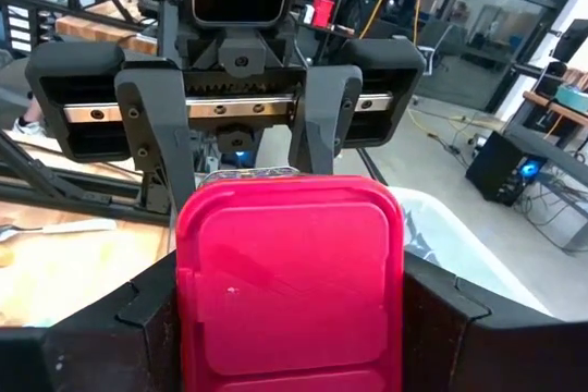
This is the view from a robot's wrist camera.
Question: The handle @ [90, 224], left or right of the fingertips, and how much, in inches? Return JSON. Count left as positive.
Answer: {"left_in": 9.1}

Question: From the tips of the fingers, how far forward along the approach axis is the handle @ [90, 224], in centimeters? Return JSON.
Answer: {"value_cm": 33.2}

